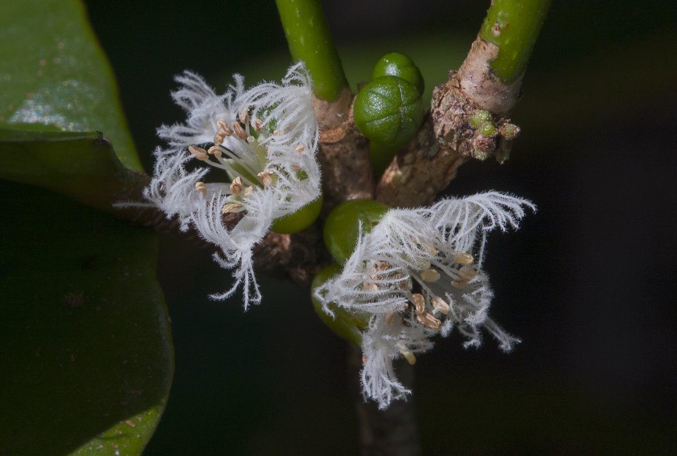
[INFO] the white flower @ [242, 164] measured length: 1.4 cm
